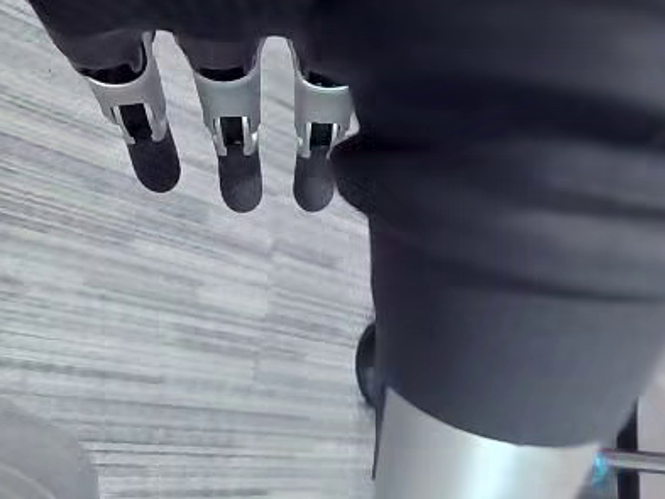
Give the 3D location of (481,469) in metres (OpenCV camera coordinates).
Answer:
(0.022, 0.033, 0.075)

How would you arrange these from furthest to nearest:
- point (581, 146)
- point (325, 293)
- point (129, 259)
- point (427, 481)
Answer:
point (325, 293) → point (129, 259) → point (427, 481) → point (581, 146)

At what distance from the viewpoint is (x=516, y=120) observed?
0.195 ft

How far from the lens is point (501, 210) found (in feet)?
0.208

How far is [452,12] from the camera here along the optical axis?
0.179ft

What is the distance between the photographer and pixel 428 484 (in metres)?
0.079

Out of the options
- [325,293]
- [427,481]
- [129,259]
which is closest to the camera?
[427,481]

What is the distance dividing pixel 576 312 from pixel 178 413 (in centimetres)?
62.1

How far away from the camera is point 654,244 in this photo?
0.062 m

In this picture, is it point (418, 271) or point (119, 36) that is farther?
point (119, 36)

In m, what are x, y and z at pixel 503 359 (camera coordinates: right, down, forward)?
(0.023, 0.015, 0.069)

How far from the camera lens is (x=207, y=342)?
65.0cm

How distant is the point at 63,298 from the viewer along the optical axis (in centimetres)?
55.3

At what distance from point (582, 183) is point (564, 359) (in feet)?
0.078

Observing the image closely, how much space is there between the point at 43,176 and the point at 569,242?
0.608 m

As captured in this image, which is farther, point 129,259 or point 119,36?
point 129,259

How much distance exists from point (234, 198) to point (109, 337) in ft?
1.521

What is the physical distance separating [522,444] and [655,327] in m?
0.025

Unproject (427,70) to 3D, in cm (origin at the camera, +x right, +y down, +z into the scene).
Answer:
(1.1, -2.0, 5.9)

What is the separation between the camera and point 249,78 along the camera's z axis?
13.3cm

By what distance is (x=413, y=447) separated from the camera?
80mm

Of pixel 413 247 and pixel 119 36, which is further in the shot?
pixel 119 36

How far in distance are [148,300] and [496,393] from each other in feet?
1.950
